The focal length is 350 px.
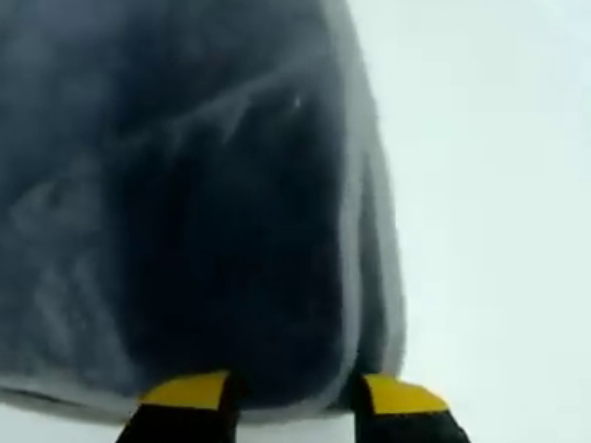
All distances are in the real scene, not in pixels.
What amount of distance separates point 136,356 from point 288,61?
0.493 ft

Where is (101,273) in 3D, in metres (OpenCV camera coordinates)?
(-0.087, 0.024, 0.141)

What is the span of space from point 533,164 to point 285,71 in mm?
130

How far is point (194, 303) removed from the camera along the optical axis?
5.36 inches

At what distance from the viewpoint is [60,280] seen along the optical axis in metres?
0.141

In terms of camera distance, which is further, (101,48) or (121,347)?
(101,48)

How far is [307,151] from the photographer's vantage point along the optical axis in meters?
0.140

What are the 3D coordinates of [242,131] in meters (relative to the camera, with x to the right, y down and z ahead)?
(-0.022, -0.038, 0.143)

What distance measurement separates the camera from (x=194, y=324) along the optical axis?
0.135 metres

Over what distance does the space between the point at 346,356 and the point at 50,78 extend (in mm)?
219

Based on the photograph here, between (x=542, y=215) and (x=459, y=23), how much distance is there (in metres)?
0.112

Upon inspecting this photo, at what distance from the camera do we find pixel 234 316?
0.439 ft

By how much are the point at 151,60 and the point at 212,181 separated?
0.079 meters

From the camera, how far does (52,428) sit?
13.7cm

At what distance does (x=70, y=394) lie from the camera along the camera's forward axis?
0.137 metres

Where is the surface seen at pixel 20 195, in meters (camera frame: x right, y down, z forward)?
(-0.151, -0.014, 0.149)

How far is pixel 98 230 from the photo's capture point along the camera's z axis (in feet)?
0.467

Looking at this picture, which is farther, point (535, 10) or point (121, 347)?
point (535, 10)

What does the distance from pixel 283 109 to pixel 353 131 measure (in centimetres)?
3.1

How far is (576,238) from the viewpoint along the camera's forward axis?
13.9 cm
